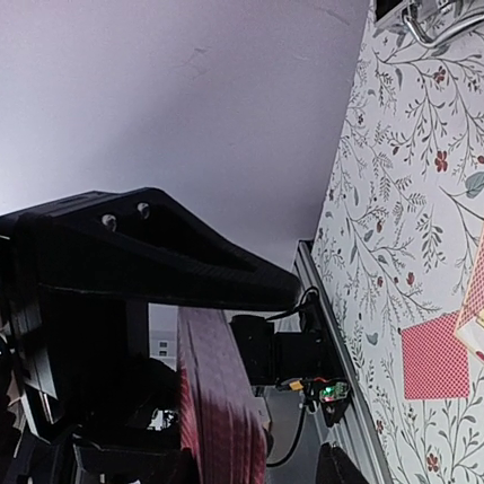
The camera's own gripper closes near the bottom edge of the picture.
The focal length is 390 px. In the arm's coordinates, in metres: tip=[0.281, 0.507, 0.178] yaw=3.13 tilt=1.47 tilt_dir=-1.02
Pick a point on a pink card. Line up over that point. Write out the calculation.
Pink card: pixel (434, 358)
Spot straight below the gripper: (255, 465)
Gap right in the picture ≈ -0.134 m (measured in the arm's xy plane; from this camera angle, the point appears right of the landing spot)
Gap up in the picture ≈ 0.077 m
Picture right, in the arm's axes = (cos(yaw), sin(yaw)) = (cos(3.13), sin(3.13)) = (-1.000, 0.012)
Picture up, in the arm's axes = (-sin(yaw), cos(yaw)) = (-0.012, -1.000)
Move = gap right × picture right + gap up × picture up = -0.134 × (-1.000, 0.012) + 0.077 × (-0.012, -1.000) = (0.133, -0.079) m
Goal = tip + move = (0.281, 0.507) + (0.133, -0.079) = (0.414, 0.428) m
Length of the move = √(0.133² + (-0.079)²) = 0.155 m
Already lined up (within 0.02 m)? 0.155 ≥ 0.02, so no
